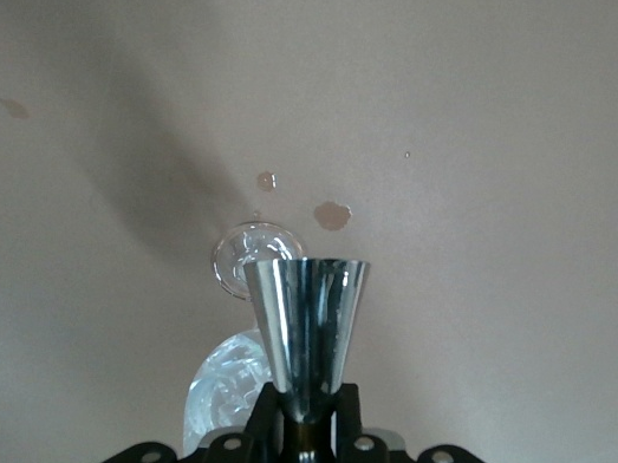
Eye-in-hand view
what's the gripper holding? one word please jigger
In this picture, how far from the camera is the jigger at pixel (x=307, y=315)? ~129 mm
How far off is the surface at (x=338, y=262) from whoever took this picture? ~129 mm
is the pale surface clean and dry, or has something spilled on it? it has a few drops of brownish liquid spilled on it.
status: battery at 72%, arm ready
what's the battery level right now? it's at 72%
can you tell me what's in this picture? a black gripper has a shiny metal cup in front of a clear glass with ice-like chunks in it, on a pale surface with a few spilled drops.
